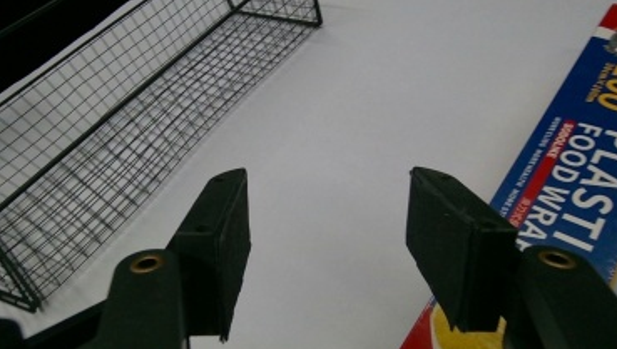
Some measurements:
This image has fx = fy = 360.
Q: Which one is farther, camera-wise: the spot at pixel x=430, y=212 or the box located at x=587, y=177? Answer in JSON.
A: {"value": "box located at x=587, y=177"}
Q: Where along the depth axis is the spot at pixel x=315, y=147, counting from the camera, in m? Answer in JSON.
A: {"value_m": 0.296}
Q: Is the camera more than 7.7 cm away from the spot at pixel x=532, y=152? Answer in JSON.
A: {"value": true}
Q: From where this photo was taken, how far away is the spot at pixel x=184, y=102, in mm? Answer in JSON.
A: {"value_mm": 373}
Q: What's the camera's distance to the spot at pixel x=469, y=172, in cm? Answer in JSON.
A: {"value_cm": 25.1}
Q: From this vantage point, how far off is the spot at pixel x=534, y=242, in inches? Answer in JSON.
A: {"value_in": 6.2}
